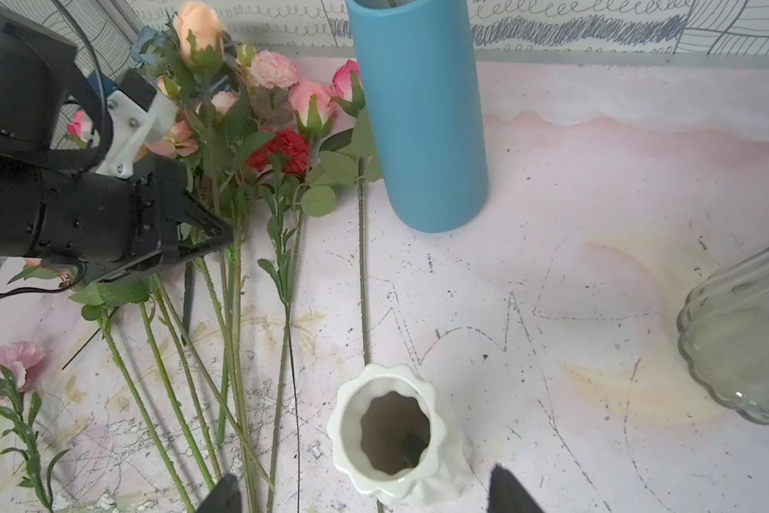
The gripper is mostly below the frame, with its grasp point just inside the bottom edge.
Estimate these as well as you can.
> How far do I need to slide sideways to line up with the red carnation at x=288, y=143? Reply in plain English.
Centering the tool tip on the red carnation at x=288, y=143 calls for a sideways translation of 8.0 centimetres to the left.
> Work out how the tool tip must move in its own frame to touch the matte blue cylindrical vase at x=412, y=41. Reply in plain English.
To bring the fingertips to the matte blue cylindrical vase at x=412, y=41, the gripper must move 3.0 centimetres to the right, 8.3 centimetres up and 21.6 centimetres forward.
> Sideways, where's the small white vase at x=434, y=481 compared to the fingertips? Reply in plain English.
The side-to-side move that centers the gripper on the small white vase at x=434, y=481 is 3.1 centimetres to the right.
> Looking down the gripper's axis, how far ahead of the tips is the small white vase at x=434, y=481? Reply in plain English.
To be level with the small white vase at x=434, y=481, the gripper must still advance 6.0 centimetres.
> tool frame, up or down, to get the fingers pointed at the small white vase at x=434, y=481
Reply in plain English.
In the gripper frame, the vertical direction toward the small white vase at x=434, y=481 is down.
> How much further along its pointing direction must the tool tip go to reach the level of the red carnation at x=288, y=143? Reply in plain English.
Moving straight along its axis, the tool tip reaches the level of the red carnation at x=288, y=143 after 39.1 centimetres.
